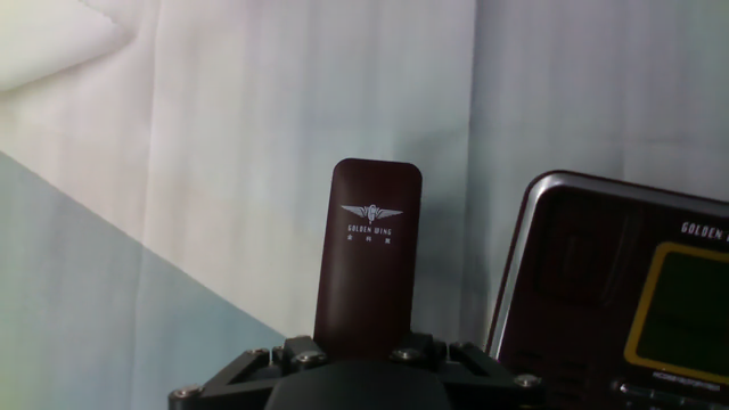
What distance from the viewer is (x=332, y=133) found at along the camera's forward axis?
334mm

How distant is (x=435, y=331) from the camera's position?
1.059 feet

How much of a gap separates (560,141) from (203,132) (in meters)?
0.231

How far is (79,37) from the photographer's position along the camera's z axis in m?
0.341

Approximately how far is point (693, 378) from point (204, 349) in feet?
0.920

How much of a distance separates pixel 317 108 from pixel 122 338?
0.195 metres

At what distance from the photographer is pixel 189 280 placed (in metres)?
0.334

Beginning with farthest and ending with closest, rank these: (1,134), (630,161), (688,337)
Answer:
(1,134), (630,161), (688,337)

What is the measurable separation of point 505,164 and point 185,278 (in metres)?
0.218

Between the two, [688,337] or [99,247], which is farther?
[99,247]

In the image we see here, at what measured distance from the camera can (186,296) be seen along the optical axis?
0.333 metres

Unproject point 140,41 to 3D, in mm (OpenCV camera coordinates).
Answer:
(-151, -106, 344)

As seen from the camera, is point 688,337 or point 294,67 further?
point 294,67

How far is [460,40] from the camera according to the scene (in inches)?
13.11

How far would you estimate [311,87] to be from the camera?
337 millimetres

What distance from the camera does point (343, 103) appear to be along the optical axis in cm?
33.5

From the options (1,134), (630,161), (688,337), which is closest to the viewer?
(688,337)

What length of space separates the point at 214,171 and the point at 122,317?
0.365 feet

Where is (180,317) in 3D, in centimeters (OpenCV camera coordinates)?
(-12.1, 7.5, 33.2)

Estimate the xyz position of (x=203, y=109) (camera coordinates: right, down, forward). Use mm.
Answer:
(-108, -60, 340)

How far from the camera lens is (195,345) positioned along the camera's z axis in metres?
0.331

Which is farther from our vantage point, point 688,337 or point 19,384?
point 19,384

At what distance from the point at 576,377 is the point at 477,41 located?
0.684 feet
